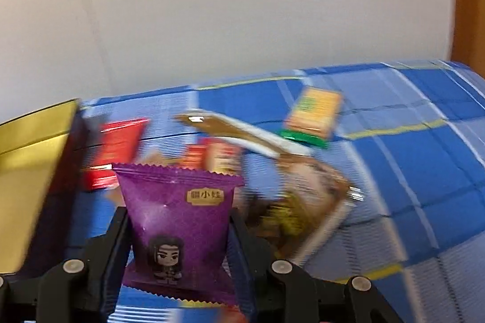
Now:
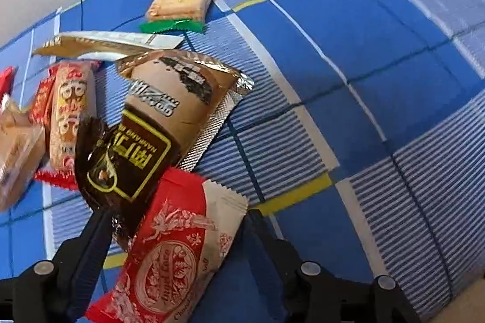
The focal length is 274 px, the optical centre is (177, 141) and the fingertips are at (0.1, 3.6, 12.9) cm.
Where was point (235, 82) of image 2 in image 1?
[347, 192]
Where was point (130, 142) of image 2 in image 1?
[292, 217]
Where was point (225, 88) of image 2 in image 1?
[342, 195]
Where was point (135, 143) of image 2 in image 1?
[295, 218]
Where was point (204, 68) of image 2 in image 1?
[335, 178]
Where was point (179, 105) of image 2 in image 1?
[321, 200]
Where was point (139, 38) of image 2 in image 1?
[279, 140]
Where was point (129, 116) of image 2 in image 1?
[289, 199]
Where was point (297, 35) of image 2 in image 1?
[390, 166]
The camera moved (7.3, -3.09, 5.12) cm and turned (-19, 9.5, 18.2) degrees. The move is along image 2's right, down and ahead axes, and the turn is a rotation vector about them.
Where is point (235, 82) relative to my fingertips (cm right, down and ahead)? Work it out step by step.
Same point in image 1: (347, 192)
Lens distortion: too large to triangulate
Depth by eye ≈ 15.9 cm
Right of the camera ≈ 3.5 cm
Down from the camera ≈ -3.5 cm
From the fingertips = (right, down, depth) - fingertips = (3.5, -3.5, 15.9) - (0.1, 3.6, 12.9) = (3.4, -7.1, 3.0) cm
Between the fingers? no
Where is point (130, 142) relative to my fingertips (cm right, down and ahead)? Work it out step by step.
Same point in image 1: (292, 217)
Lens distortion: too large to triangulate
Depth by eye ≈ 13.6 cm
Right of the camera = (x - centre x) · depth / focal length = (130 - 177) · 13.6 / 274 = -2.3 cm
Down from the camera = (y - centre y) · depth / focal length = (142 - 141) · 13.6 / 274 = 0.0 cm
From the fingertips = (right, down, depth) - fingertips = (-2.3, 0.0, 13.6) - (0.1, 3.6, 12.9) = (-2.4, -3.6, 0.7) cm
Between the fingers? no
